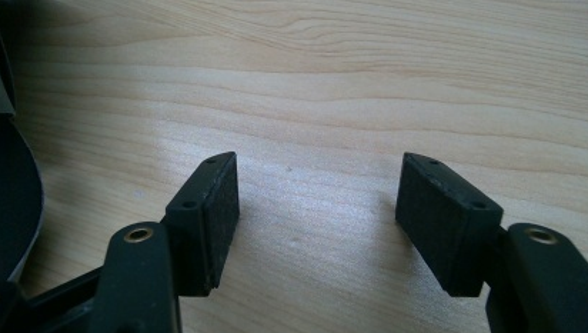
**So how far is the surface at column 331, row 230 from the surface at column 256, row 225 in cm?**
2.7 centimeters

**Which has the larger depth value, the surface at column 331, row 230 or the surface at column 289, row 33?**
the surface at column 289, row 33

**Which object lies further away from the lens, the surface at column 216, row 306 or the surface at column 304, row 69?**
the surface at column 304, row 69

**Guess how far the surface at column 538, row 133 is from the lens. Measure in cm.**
12.9 centimeters

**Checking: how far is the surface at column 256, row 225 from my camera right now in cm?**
11.0 centimeters

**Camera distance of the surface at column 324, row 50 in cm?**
14.9 centimeters

